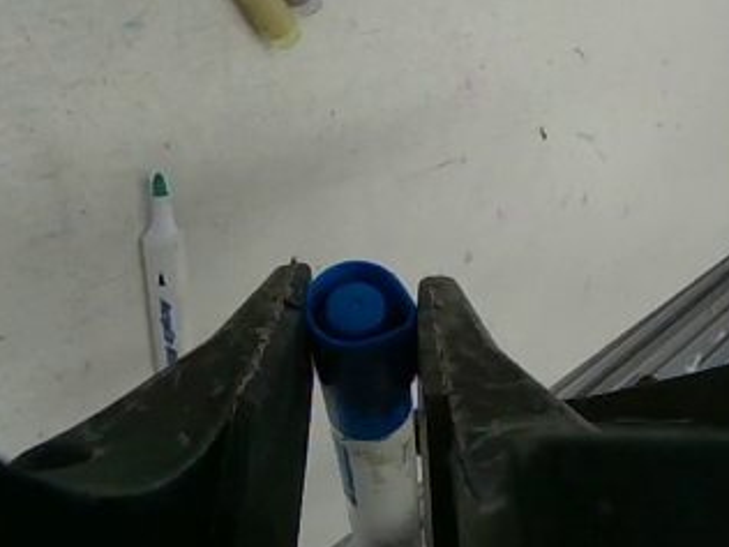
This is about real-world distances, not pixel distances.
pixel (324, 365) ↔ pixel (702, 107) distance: 520 mm
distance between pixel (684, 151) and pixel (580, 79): 149 mm
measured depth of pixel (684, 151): 560 mm
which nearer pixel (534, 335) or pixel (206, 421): Pixel (206, 421)
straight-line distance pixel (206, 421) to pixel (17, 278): 191 mm
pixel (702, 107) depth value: 560 mm
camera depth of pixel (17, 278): 259 mm
